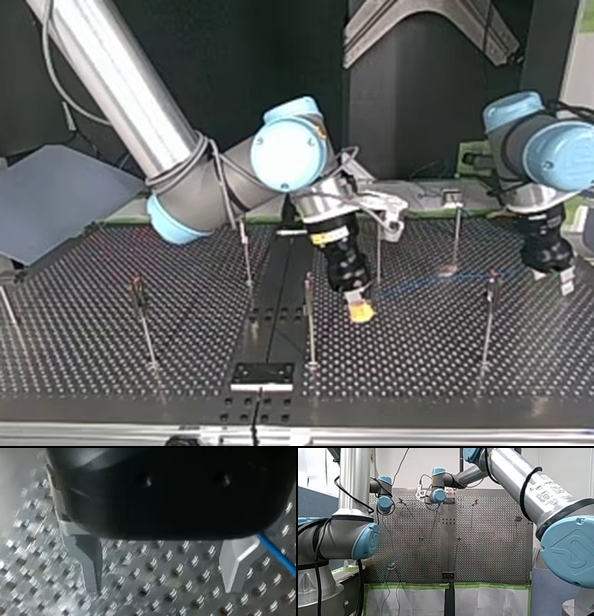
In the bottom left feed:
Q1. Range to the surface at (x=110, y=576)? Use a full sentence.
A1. The depth of the surface at (x=110, y=576) is 0.266 metres.

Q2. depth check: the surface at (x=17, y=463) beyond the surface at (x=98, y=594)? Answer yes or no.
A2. yes

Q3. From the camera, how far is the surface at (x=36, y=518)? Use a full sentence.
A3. The surface at (x=36, y=518) appears at a camera distance of 0.292 metres.

